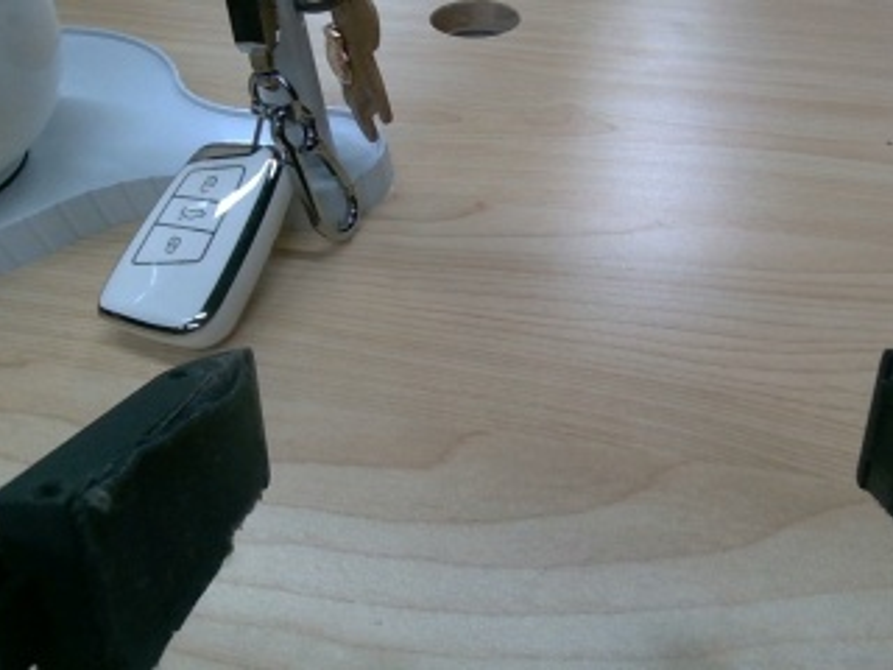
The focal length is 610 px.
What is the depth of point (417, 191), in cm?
23.1
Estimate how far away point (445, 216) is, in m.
0.221
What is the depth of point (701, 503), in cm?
15.0
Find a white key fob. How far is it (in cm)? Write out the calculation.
Position in the image: (182, 280)
Endpoints: (155, 335), (249, 146)
Size in the image = sqrt((249 - 155)**2 + (335 - 146)**2) = 211 px
True size ~ 6.4 cm
Distance = focal length * true size / size in the image = 610 * 6.4 / 211 = 18.5 cm
